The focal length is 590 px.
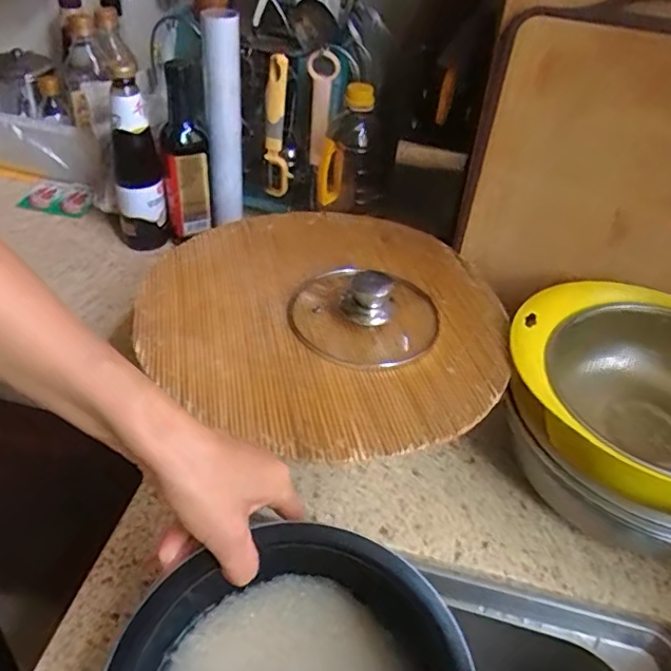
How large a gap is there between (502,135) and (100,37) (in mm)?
613

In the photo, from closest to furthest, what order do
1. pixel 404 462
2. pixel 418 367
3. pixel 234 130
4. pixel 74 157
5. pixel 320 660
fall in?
pixel 320 660
pixel 418 367
pixel 404 462
pixel 234 130
pixel 74 157

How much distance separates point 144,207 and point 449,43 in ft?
1.60

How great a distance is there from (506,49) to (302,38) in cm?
28.1

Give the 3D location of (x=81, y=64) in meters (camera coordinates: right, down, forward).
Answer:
(-0.372, -0.397, 0.863)

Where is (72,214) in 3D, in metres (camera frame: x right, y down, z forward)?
(-0.395, -0.181, 0.882)

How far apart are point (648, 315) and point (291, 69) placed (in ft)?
1.75

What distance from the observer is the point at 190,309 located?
1.868 feet

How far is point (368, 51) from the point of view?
2.654ft

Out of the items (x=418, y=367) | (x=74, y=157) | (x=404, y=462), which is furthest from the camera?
(x=74, y=157)

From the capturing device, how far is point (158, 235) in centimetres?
83.4

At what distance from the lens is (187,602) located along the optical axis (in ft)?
1.54

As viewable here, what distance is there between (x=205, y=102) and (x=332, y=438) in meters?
0.52

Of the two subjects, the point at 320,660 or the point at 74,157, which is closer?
the point at 320,660

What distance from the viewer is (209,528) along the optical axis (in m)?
0.35

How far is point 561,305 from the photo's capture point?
0.59m

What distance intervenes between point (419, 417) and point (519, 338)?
149 mm

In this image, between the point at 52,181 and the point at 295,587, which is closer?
the point at 295,587

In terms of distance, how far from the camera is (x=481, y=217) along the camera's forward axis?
0.67 m

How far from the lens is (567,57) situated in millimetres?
574

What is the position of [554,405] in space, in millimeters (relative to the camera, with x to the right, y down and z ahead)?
(186, 60, 504)

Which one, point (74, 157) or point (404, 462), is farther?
point (74, 157)

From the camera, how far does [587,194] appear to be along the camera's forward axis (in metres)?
0.63
